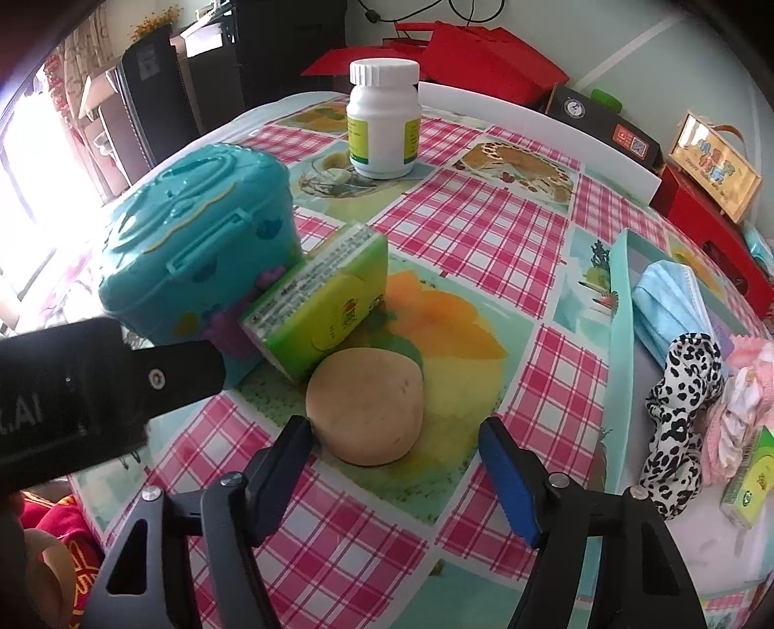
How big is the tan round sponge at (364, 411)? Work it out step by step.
Physical size ≈ 4.8 cm
Opposite edges: (364, 348), (364, 465)
Apparent size = 465 - 348 = 117 px
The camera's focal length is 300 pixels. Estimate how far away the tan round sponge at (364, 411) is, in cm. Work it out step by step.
Distance from the camera = focal length × physical size / apparent size = 300 × 4.8 / 117 = 12.3 cm
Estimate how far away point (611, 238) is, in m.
0.198
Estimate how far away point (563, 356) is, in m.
0.140
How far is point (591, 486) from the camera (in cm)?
10.2
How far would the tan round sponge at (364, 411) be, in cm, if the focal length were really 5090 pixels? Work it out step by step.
Distance from the camera = focal length × physical size / apparent size = 5090 × 4.8 / 117 = 208.8 cm
